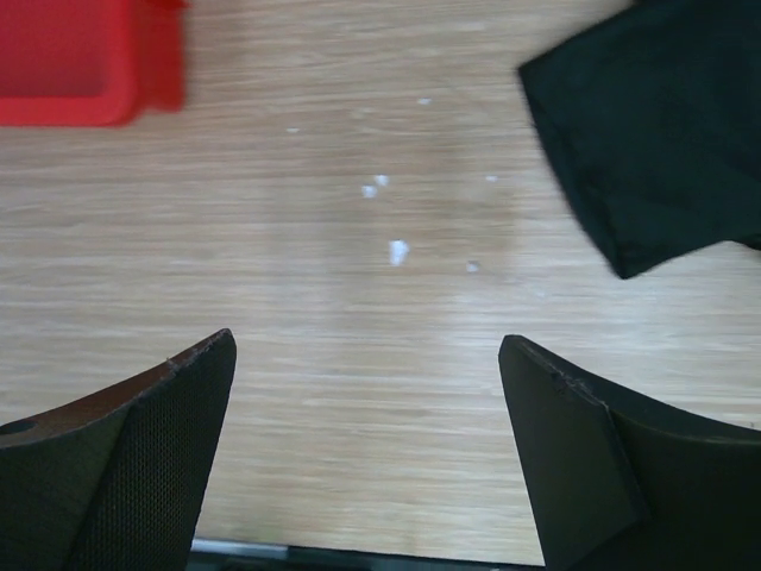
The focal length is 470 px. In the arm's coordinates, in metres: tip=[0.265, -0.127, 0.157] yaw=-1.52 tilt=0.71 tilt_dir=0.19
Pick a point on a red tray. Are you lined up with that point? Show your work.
Red tray: pixel (83, 62)
Spot straight below the gripper: (402, 277)
Offset right in the image: about -0.202 m
Offset up in the image: about 0.133 m
Image right, in the arm's axes = (cos(yaw), sin(yaw)) = (cos(-1.52), sin(-1.52)) = (0.051, -0.999)
Image up, in the arm's axes = (-sin(yaw), cos(yaw)) = (0.999, 0.051)
Move = offset right * image right + offset up * image up = -0.202 * (0.051, -0.999) + 0.133 * (0.999, 0.051) = (0.123, 0.209) m
New position = tip + move = (0.265, -0.127) + (0.123, 0.209) = (0.388, 0.082) m
Distance to move = sqrt(0.123^2 + 0.209^2) = 0.243 m
Lined up (within 0.02 m)? 0.243 >= 0.02, so no
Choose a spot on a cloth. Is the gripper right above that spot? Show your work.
Cloth: pixel (646, 101)
Spot straight below the gripper: (402, 277)
Offset right in the image: about 0.132 m
Offset up in the image: about 0.101 m
Image right, in the arm's axes = (cos(yaw), sin(yaw)) = (cos(-1.52), sin(-1.52)) = (0.051, -0.999)
Image up, in the arm's axes = (-sin(yaw), cos(yaw)) = (0.999, 0.051)
Move = offset right * image right + offset up * image up = 0.132 * (0.051, -0.999) + 0.101 * (0.999, 0.051) = (0.108, -0.127) m
New position = tip + move = (0.265, -0.127) + (0.108, -0.127) = (0.373, -0.254) m
Distance to move = sqrt(0.108^2 + (-0.127)^2) = 0.167 m
Lined up (within 0.02 m)? 0.167 >= 0.02, so no
